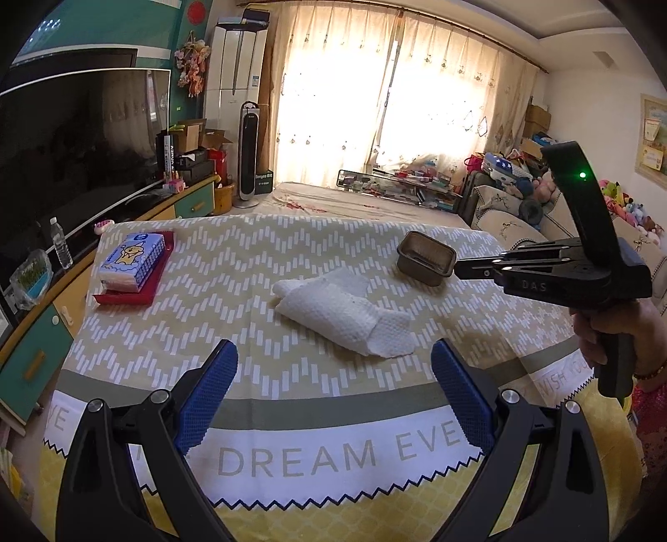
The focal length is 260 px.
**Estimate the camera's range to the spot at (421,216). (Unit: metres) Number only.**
2.17

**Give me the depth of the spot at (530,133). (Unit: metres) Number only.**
1.99

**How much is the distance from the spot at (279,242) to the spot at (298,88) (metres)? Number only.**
2.79

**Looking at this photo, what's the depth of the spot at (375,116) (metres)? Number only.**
2.34

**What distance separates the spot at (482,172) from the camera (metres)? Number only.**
2.16

